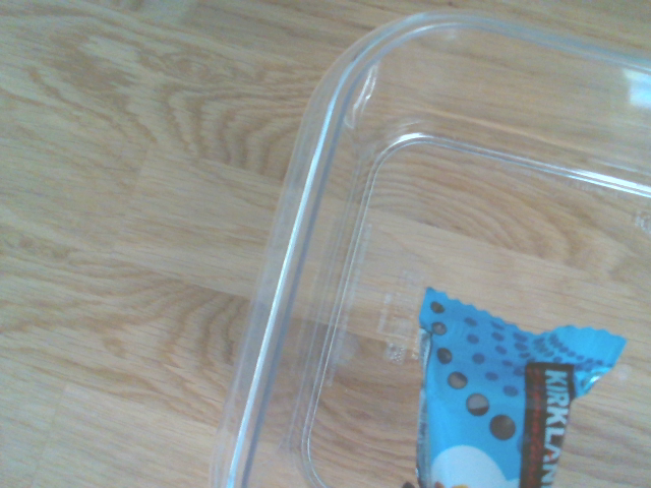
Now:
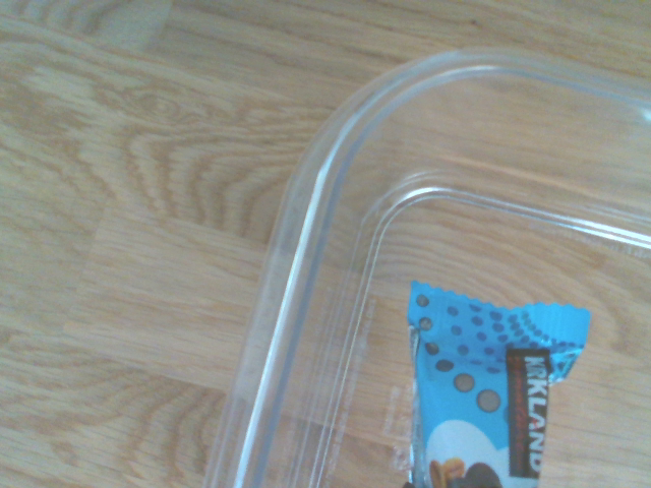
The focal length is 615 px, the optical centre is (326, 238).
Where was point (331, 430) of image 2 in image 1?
[335, 328]
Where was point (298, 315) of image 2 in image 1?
[307, 237]
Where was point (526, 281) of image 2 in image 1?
[493, 209]
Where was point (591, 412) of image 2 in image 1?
[547, 314]
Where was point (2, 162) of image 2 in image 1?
[63, 112]
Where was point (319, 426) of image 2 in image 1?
[325, 325]
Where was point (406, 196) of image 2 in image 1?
[396, 141]
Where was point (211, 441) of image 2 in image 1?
[236, 339]
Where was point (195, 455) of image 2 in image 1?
[223, 350]
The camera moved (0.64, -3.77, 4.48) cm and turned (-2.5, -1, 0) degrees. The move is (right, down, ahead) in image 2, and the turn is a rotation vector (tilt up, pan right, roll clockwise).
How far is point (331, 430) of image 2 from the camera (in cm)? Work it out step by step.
In image 1: (335, 328)
Lens distortion: small
Without the rotation = (335, 328) rotated by (2.5, 1, 0) degrees = (346, 301)
Parallax in y = 301 − 430 = -129 px
Pixels from centre = 301 − 238 = 63 px
Depth = (focal length × move down − pixels from centre × move ahead) ÷ parallax = (615 × (-3.77) − 63 × 4.48) ÷ (-129) = (-2318.55 − 282.24) ÷ (-129) = -2600.79 ÷ (-129) = 20.2 cm
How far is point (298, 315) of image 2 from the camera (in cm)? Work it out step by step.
In image 1: (307, 237)
Lens distortion: small
Without the rotation = (307, 237) rotated by (2.5, 1, 0) degrees = (318, 210)
Parallax in y = 210 − 315 = -105 px
Pixels from centre = 210 − 238 = -28 px
Depth = (focal length × move down − pixels from centre × move ahead) ÷ parallax = (615 × (-3.77) − (-28) × 4.48) ÷ (-105) = (-2318.55 − (-125.44)) ÷ (-105) = -2193.11 ÷ (-105) = 20.9 cm
